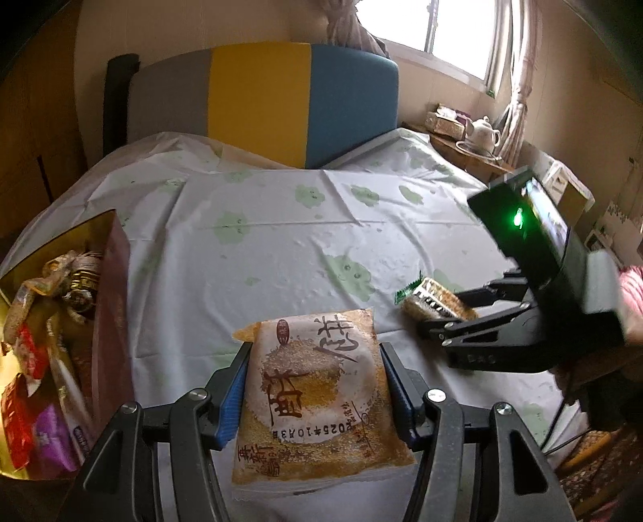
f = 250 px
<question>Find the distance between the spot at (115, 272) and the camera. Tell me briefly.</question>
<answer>Maybe 16.9cm.</answer>
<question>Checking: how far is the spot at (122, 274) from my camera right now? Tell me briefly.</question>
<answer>18.7cm from the camera.</answer>
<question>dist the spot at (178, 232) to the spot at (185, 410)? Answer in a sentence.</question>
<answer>They're about 25.1cm apart.</answer>
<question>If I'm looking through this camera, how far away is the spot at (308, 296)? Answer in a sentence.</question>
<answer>The depth is 21.9cm.</answer>
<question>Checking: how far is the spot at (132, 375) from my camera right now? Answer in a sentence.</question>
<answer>It's 13.8cm away.</answer>
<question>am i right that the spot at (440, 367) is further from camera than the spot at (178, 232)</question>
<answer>no</answer>
